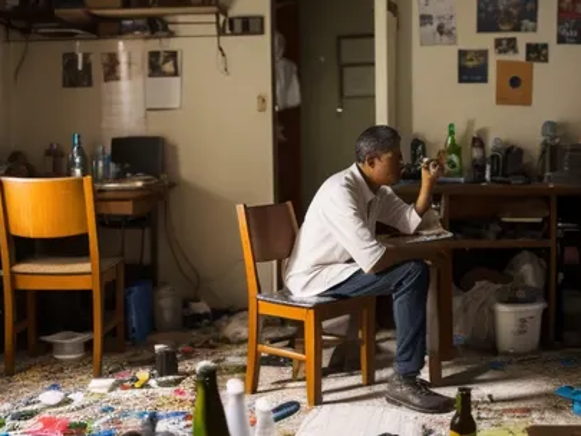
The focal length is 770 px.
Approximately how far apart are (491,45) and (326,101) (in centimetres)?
187

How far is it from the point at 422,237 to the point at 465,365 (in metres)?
0.81

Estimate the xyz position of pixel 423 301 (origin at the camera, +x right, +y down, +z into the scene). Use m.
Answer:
(0.53, 0.33, 3.02)

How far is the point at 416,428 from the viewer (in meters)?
2.67

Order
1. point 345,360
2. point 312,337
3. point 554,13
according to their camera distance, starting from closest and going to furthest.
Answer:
point 312,337, point 345,360, point 554,13

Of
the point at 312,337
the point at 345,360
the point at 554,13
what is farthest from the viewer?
the point at 554,13

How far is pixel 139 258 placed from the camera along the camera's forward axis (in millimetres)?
4743

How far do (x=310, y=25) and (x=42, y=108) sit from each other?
2.27 metres

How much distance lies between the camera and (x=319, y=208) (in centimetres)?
309

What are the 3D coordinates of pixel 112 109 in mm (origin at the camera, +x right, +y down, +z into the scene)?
(-1078, -658, 4693)

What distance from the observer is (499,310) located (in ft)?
12.0

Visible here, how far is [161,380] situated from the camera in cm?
328

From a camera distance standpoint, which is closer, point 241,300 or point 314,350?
point 314,350

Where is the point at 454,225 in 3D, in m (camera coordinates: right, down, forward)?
(0.88, 0.04, 4.11)

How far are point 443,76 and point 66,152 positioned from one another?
7.61 feet

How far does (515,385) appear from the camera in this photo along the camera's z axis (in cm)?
319

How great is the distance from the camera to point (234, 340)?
4.03 meters

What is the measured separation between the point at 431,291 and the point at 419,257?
0.23 metres

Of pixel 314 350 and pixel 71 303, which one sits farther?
pixel 71 303

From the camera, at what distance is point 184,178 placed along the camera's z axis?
15.4 feet

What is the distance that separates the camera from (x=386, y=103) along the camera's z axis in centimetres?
437

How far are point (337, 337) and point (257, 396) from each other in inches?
17.1

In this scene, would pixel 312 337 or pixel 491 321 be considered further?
pixel 491 321
